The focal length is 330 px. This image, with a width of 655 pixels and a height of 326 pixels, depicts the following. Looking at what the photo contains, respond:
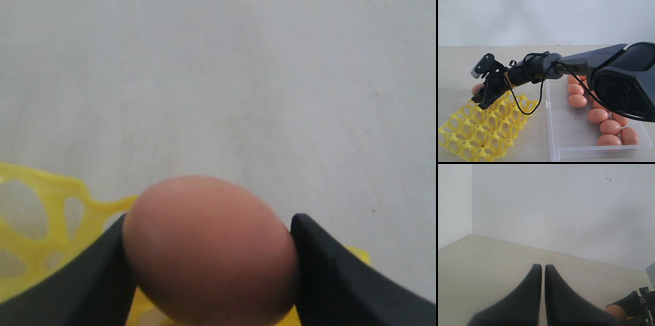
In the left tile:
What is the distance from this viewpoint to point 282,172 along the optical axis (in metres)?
0.196

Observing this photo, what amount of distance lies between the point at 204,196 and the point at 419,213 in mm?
137

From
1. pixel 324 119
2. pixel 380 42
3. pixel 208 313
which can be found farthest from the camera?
pixel 380 42

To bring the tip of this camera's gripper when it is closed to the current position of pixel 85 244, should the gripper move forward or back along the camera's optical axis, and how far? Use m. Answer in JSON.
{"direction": "forward", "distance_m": 0.048}

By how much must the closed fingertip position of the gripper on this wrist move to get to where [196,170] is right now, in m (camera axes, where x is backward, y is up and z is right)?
(-0.077, 0.020, -0.011)

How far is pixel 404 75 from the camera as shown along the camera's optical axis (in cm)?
24.9

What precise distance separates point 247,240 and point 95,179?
0.125 meters

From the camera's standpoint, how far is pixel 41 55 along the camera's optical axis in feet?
0.867

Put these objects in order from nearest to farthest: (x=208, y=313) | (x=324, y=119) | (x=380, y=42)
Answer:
(x=208, y=313) → (x=324, y=119) → (x=380, y=42)

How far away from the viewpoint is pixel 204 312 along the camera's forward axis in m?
0.094

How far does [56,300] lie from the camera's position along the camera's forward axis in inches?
2.69

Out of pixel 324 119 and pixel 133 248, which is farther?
pixel 324 119

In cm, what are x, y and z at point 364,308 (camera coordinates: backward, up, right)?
(-6.6, -3.1, 2.9)

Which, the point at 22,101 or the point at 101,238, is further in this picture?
the point at 22,101

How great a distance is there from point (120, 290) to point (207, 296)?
2.6 centimetres

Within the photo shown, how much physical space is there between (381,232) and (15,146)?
0.215m

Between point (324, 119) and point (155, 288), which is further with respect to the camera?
point (324, 119)

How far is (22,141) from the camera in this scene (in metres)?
0.211

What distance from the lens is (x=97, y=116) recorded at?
0.735ft

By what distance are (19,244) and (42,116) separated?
0.091 m

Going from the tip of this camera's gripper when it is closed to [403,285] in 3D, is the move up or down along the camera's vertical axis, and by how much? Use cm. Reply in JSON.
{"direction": "down", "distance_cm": 3.1}

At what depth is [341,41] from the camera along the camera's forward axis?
27.5 cm

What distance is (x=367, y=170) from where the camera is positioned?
7.75 inches

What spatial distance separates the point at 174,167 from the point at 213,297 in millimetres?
112

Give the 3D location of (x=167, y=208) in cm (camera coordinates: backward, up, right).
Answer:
(-10.0, -1.8, -1.5)

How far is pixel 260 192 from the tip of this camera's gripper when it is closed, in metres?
0.072

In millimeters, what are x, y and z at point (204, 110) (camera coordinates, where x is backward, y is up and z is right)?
(-228, 27, -9)
